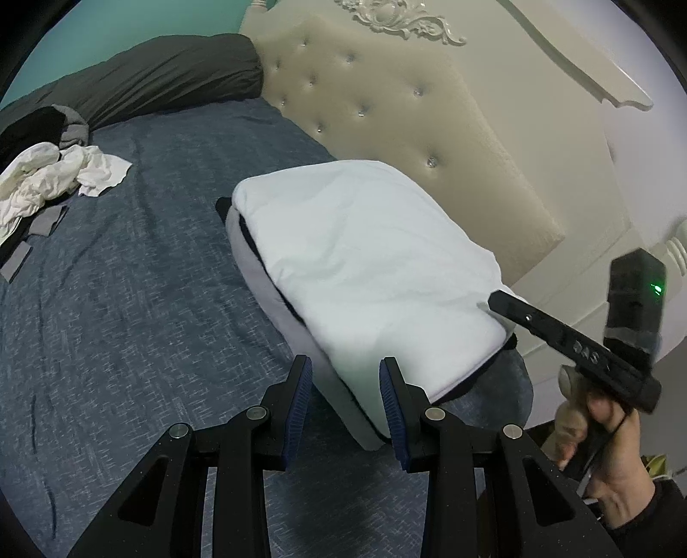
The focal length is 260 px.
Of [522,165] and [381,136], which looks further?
[381,136]

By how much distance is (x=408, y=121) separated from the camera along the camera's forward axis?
0.428 m

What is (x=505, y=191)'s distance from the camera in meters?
0.368

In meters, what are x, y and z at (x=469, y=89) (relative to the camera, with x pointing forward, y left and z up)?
(0.332, -0.233, 0.367)

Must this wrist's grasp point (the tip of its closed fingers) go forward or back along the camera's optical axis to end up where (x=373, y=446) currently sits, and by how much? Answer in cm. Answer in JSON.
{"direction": "forward", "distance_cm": 8.7}

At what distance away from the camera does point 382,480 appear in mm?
243

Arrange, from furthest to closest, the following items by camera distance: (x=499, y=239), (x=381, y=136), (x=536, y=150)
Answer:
(x=381, y=136)
(x=499, y=239)
(x=536, y=150)

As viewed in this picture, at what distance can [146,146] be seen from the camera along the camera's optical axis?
0.419 m

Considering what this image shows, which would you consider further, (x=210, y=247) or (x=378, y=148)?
(x=378, y=148)

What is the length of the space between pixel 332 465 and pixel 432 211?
31.6cm

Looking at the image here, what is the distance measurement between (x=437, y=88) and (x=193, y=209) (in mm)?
489

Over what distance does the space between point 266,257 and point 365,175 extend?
168mm

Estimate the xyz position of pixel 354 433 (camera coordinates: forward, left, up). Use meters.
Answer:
(0.222, -0.013, -0.131)

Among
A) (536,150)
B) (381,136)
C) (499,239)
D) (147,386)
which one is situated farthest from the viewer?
(381,136)

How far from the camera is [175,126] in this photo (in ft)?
1.604

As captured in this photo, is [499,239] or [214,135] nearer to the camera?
[499,239]

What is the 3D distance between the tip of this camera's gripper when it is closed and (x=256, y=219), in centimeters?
18.4

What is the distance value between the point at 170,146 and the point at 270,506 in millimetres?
671

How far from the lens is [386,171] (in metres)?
0.334

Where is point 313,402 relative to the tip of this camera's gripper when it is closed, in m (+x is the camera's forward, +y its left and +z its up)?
(0.142, 0.029, -0.087)

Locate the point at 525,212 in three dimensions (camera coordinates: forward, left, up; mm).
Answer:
(356, -316, 136)

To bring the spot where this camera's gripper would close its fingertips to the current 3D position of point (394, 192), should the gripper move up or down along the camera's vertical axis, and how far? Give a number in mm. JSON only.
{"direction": "up", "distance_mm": 153}

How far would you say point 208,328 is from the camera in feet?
0.917

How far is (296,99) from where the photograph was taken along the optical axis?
0.611m

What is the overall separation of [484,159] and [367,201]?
271 mm

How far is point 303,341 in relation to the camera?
24.9 centimetres

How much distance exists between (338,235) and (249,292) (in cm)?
14.3
